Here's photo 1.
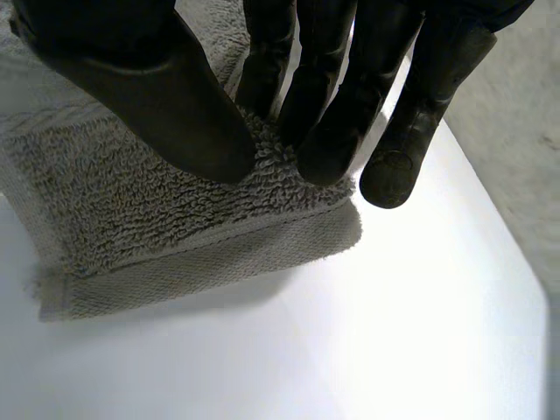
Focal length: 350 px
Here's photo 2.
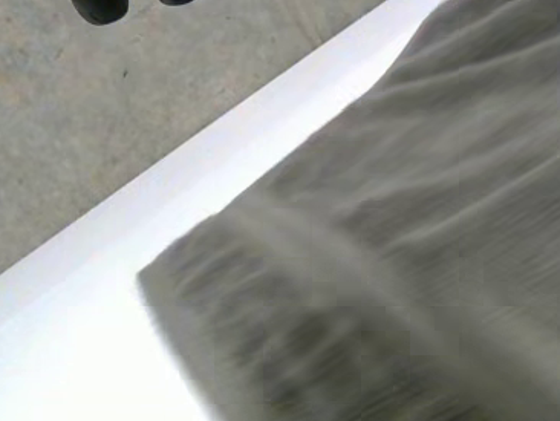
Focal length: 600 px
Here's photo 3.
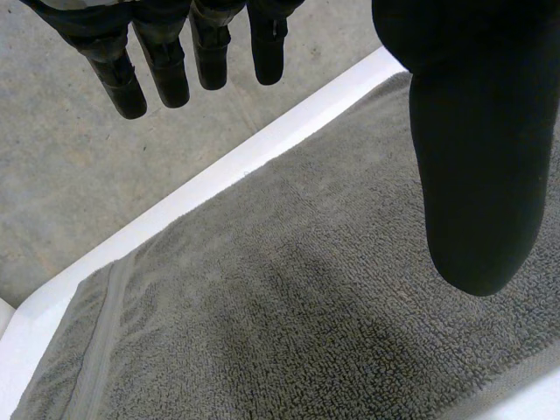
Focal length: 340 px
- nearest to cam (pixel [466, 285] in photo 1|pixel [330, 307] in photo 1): pixel [330, 307] in photo 1
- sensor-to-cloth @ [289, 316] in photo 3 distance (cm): 22.4
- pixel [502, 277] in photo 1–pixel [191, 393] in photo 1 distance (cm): 46.8
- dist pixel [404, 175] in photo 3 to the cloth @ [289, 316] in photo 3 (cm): 15.8
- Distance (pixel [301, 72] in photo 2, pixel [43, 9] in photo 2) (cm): 27.2
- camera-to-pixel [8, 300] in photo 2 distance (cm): 60.4
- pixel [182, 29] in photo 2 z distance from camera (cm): 68.3
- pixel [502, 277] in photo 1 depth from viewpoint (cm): 46.7
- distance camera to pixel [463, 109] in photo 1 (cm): 58.1
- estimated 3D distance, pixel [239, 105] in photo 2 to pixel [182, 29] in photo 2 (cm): 10.4
